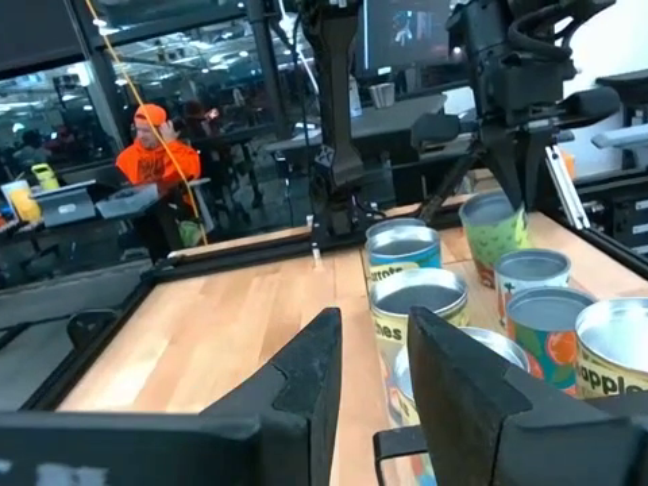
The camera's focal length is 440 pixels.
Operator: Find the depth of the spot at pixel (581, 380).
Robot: 9.1in
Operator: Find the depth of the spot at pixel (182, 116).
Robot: 137.0in
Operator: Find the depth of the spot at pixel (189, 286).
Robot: 31.2in
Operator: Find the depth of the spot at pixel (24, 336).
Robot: 121.7in
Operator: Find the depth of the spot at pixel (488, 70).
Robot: 16.1in
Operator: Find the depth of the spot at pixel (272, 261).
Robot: 32.5in
